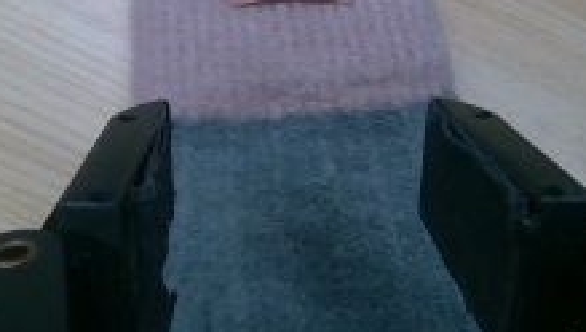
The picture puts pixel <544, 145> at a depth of 16.2 centimeters.
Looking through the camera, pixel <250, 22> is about 16.1 centimeters away.
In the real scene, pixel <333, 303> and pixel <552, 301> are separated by 5.9 centimeters, point to point.
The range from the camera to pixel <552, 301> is 7.6 centimeters.
